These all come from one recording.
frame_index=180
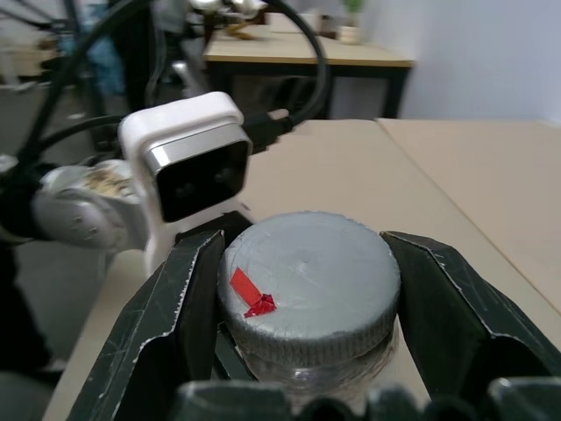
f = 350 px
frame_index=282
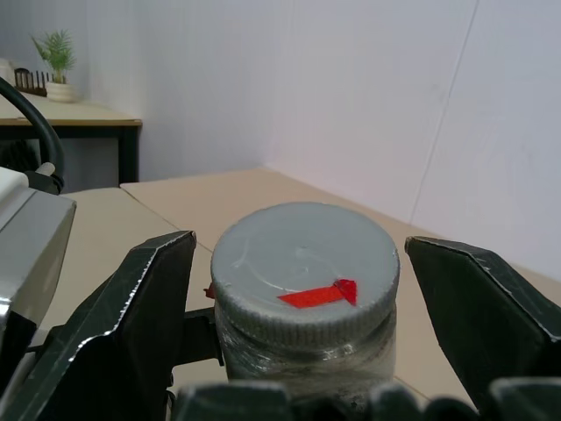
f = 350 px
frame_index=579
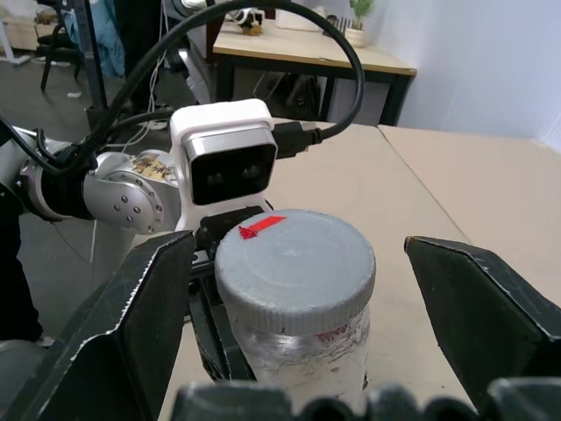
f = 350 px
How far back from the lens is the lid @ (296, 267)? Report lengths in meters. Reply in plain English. The camera sees the lid @ (296, 267) at a depth of 0.099 meters.
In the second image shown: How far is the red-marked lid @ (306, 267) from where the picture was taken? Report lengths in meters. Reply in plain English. Measured from the camera, the red-marked lid @ (306, 267) is 0.074 meters away.
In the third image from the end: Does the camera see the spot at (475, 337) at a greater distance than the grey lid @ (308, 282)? No
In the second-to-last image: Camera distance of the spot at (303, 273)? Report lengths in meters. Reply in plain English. The picture puts the spot at (303, 273) at a depth of 0.072 meters.
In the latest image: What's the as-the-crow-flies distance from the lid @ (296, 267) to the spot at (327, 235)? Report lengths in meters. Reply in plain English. Measured in 3D, the distance from the lid @ (296, 267) to the spot at (327, 235) is 0.017 meters.
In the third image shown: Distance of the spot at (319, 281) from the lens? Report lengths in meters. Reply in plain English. The distance between the camera and the spot at (319, 281) comes out to 0.095 meters.
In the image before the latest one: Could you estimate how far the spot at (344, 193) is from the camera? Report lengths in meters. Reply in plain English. Measured from the camera, the spot at (344, 193) is 0.745 meters away.
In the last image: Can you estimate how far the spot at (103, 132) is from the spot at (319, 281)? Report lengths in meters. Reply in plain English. The spot at (103, 132) lies at a distance from the spot at (319, 281) of about 0.157 meters.
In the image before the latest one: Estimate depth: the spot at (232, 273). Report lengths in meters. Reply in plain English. From the lens, the spot at (232, 273) is about 0.075 meters away.
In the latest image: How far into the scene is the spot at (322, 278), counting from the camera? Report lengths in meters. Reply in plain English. Measured from the camera, the spot at (322, 278) is 0.096 meters away.
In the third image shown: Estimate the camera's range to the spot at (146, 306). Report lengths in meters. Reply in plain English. The camera sees the spot at (146, 306) at a depth of 0.067 meters.
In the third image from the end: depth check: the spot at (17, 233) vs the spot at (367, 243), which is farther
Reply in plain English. Of the spot at (17, 233) and the spot at (367, 243), the one sitting further away is the spot at (17, 233).
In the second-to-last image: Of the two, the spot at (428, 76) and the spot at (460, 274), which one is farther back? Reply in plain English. Of the spot at (428, 76) and the spot at (460, 274), the more distant from the viewpoint is the spot at (428, 76).
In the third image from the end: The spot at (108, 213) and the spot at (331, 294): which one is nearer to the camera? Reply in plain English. Comparing how far the spot at (108, 213) and the spot at (331, 294) are from the camera, the nearer is the spot at (331, 294).
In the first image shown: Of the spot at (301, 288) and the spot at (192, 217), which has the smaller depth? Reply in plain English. Checking the spot at (301, 288) against the spot at (192, 217), the one with less depth is the spot at (301, 288).
